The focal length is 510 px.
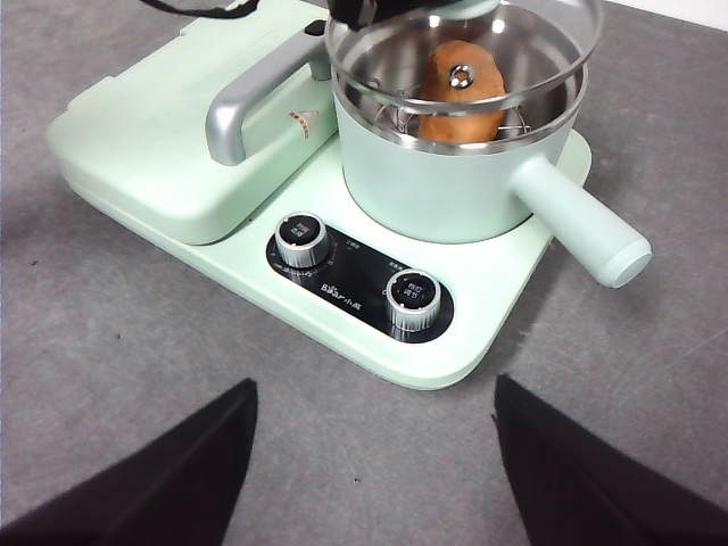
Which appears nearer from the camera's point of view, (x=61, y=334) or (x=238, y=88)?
(x=238, y=88)

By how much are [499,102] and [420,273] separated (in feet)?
0.348

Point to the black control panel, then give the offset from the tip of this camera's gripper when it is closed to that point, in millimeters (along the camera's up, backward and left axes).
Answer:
(360, 276), offset (26, -209, 9)

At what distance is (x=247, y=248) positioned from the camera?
1.143 ft

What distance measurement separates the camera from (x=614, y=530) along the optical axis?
7.1 centimetres

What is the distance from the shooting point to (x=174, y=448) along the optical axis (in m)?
0.088

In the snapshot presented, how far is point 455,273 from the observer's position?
33.5 centimetres

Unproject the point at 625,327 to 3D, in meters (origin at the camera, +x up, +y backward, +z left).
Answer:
(-0.040, -0.370, -0.181)

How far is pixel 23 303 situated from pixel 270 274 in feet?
0.685

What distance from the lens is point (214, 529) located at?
100 millimetres

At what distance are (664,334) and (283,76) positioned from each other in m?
0.321

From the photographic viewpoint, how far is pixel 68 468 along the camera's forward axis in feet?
1.054

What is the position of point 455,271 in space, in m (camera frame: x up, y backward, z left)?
(0.000, -0.336, -0.054)

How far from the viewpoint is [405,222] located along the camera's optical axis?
13.40 inches

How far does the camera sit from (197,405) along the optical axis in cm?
34.3

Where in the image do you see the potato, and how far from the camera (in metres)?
(461, 89), 0.315 metres

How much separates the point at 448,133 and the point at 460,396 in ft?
0.559

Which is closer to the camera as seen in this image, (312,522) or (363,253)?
(312,522)

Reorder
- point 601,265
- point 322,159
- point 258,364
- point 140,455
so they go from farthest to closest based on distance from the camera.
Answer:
point 322,159, point 258,364, point 601,265, point 140,455
